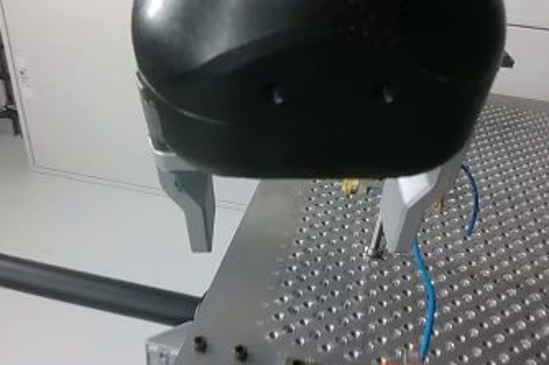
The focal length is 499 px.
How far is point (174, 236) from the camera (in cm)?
161.1
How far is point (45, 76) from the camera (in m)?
1.606
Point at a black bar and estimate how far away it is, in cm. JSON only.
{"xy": [48, 280], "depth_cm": 45.2}
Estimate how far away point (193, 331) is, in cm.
37.7
